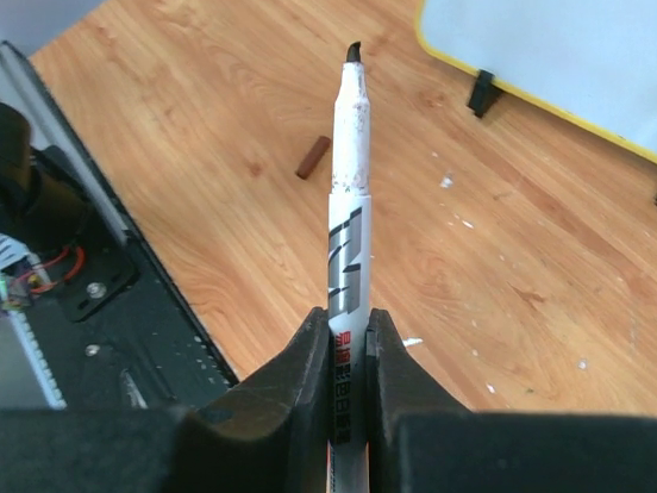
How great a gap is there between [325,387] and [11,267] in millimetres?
510

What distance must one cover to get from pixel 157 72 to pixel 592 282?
47.4 cm

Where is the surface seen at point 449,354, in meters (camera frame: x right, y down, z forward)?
(0.086, 0.077, 0.356)

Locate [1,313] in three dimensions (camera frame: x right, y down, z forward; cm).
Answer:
(-29.4, 6.1, 48.6)

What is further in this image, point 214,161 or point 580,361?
point 214,161

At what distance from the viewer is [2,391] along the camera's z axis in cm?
45.3

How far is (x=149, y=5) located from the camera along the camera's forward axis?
24.02 inches

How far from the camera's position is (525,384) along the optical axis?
33.3 centimetres

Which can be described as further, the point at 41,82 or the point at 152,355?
the point at 41,82

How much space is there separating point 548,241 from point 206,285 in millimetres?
276

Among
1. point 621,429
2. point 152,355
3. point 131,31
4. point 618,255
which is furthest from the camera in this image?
point 131,31

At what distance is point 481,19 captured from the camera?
0.388 m

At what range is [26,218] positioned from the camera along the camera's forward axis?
425 mm

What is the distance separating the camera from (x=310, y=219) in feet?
1.422

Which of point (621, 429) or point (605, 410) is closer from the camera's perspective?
point (621, 429)

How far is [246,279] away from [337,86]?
0.200 meters

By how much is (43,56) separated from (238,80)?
27.1 centimetres

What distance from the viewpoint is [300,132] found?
1.550 feet

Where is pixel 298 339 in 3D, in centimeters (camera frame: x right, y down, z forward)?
(-0.6, 2.1, 11.5)

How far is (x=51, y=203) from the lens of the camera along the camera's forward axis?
439 millimetres

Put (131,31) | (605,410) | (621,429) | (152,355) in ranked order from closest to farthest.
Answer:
(621,429)
(605,410)
(152,355)
(131,31)

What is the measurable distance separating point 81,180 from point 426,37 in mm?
355

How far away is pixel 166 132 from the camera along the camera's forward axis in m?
0.521
